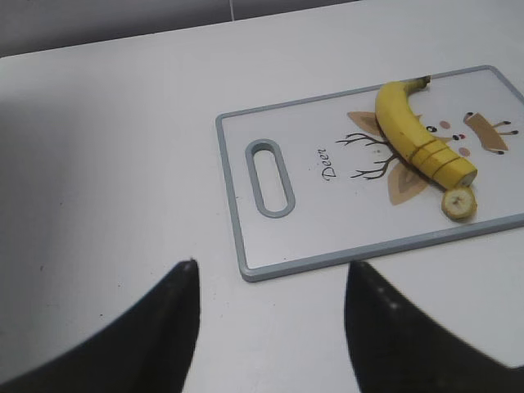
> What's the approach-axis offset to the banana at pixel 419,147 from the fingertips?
0.28 metres more.
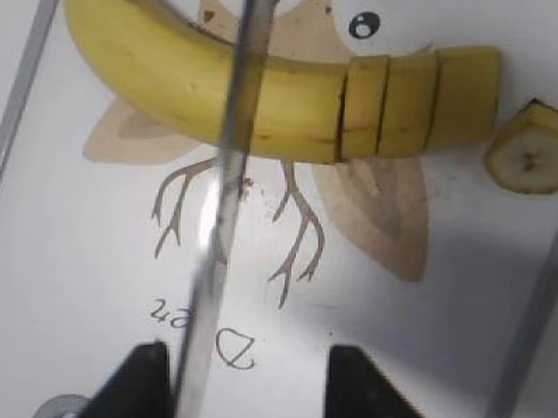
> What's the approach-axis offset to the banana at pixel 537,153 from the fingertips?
0.11 metres more.
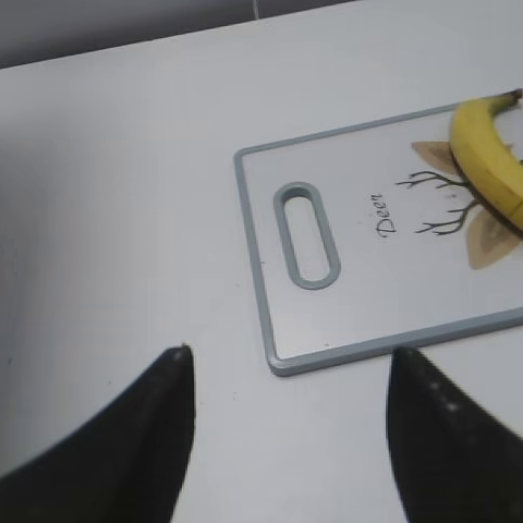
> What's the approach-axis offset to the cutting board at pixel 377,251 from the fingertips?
0.27 metres more.
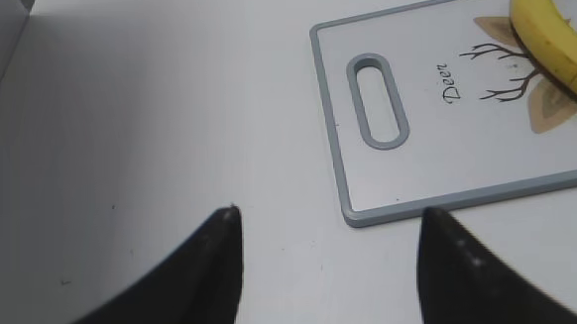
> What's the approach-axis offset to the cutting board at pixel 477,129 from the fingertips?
0.25 metres more.
